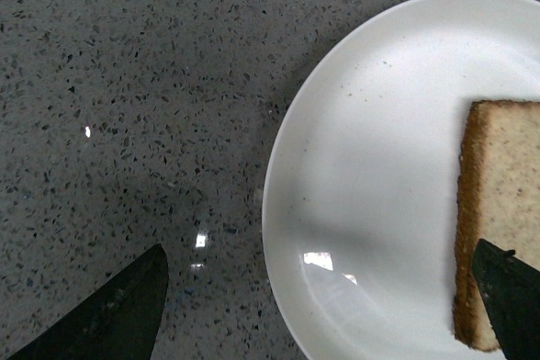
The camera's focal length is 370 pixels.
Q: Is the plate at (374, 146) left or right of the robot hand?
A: That's right.
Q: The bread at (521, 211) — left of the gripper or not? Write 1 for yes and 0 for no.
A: 0
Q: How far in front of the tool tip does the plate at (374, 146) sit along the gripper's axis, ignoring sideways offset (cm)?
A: Close to 7.1 cm.
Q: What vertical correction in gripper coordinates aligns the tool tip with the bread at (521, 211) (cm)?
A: Move the gripper 2.1 cm down.
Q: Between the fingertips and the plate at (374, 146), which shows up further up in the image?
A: In the image, the plate at (374, 146) appears further up.
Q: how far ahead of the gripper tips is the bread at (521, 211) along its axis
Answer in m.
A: Estimated 0.052 m.
